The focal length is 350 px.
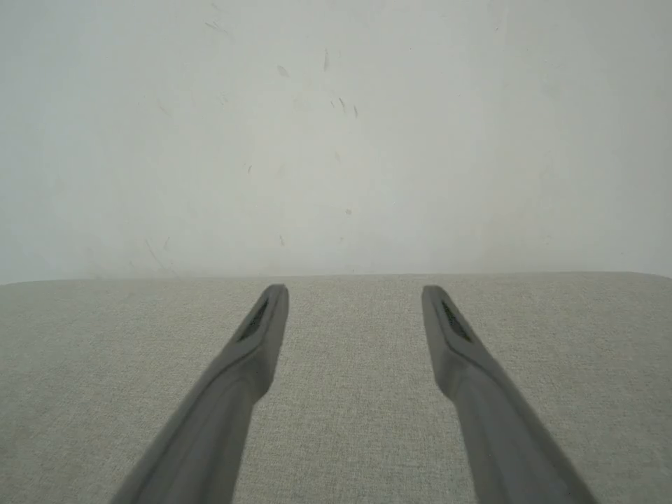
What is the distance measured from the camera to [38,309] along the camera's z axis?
18.17 inches

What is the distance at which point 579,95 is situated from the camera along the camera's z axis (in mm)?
418

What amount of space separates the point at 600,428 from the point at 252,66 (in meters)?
0.548

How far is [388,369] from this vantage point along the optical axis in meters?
0.277

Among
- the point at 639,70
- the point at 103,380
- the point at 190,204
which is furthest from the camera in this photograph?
the point at 190,204

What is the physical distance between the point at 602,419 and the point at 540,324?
0.348ft

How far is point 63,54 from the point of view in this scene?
53.0 cm

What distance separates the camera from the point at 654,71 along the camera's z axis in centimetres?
38.7

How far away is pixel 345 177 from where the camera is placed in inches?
21.01

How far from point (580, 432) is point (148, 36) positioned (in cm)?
66.5

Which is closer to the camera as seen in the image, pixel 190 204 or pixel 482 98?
pixel 482 98

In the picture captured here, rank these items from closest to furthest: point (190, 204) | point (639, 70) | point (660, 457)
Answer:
point (660, 457)
point (639, 70)
point (190, 204)

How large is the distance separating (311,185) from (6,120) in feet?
1.817

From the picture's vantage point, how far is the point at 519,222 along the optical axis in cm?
51.1

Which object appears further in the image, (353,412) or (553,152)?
(553,152)

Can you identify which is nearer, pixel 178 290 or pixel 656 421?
pixel 656 421

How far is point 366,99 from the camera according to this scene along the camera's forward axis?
47.4 centimetres

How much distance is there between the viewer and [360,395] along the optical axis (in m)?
0.257

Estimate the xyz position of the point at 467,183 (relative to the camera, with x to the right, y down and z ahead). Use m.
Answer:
(0.193, -0.101, 0.500)

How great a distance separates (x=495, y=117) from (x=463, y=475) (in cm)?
42.7

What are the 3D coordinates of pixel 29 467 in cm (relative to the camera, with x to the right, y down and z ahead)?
(-21.1, 14.8, 23.5)

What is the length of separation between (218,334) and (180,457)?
11.94 inches

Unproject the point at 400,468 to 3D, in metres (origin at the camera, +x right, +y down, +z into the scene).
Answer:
(0.038, 0.131, 0.205)
